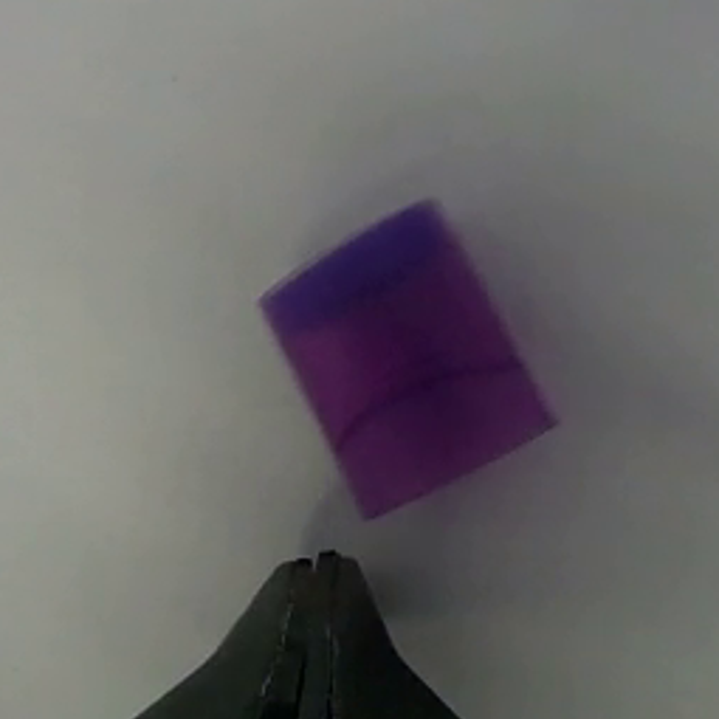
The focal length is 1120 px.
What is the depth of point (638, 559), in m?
0.13
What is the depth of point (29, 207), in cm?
15.6
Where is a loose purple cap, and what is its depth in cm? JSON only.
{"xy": [407, 353], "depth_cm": 13.5}
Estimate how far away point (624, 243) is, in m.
0.13
